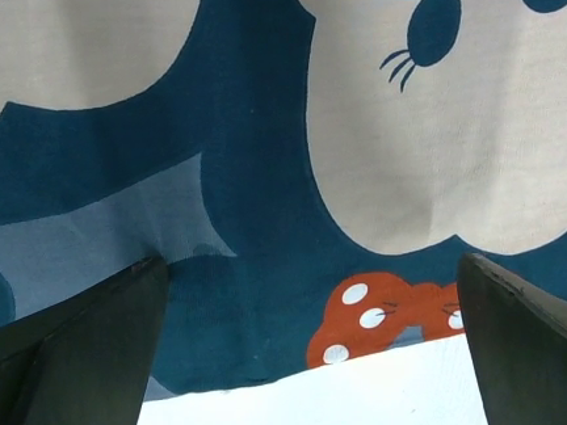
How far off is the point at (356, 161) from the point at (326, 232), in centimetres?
2.5
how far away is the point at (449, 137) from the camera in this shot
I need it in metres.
0.140
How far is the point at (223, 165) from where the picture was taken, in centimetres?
13.2
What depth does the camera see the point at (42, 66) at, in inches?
4.3
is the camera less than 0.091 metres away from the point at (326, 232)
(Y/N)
N.
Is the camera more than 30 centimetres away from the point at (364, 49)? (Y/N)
N.
